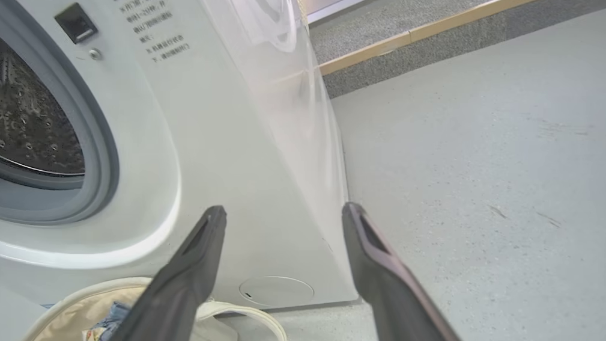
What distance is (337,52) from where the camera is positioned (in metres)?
0.890

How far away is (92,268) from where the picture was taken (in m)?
0.405

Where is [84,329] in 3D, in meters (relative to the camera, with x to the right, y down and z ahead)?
(-0.356, 0.260, 0.450)

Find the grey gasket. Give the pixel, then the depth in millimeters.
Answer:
(98, 155), 279 millimeters

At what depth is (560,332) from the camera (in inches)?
14.58

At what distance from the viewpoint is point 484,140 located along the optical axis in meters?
0.626

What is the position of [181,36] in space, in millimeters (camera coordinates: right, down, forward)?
(-79, -87, 186)

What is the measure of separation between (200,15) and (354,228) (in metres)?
0.162

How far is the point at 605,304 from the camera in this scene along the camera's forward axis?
14.73 inches

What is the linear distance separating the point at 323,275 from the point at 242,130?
0.251 m

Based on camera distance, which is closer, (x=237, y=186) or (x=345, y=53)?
(x=237, y=186)

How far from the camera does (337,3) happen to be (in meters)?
1.091

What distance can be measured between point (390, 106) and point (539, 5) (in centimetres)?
45.0

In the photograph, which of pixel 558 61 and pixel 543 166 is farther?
pixel 558 61

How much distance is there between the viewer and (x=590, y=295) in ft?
1.269

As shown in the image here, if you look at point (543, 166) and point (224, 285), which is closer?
point (224, 285)

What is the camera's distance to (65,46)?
8.08 inches

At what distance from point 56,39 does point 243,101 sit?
0.479 ft
